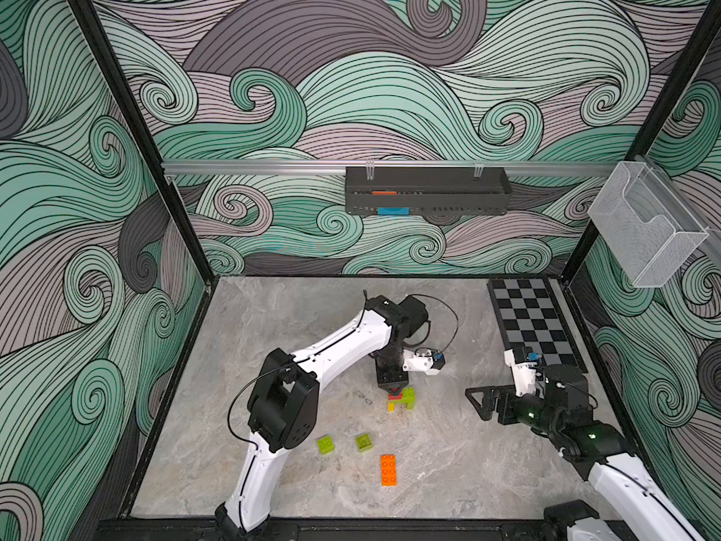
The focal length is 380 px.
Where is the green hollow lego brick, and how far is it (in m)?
(364, 442), 0.870 m
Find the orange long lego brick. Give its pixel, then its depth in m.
(389, 465), 0.849 m
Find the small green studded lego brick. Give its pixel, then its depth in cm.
(325, 444), 86.8 cm
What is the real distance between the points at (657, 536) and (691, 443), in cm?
48.2
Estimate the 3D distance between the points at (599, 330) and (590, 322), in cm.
5.2
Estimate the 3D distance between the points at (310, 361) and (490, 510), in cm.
54.4
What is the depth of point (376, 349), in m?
0.650
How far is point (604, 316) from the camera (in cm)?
108.9
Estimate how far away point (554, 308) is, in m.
1.097
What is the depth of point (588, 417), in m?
0.609
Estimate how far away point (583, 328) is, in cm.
117.3
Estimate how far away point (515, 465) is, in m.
0.852
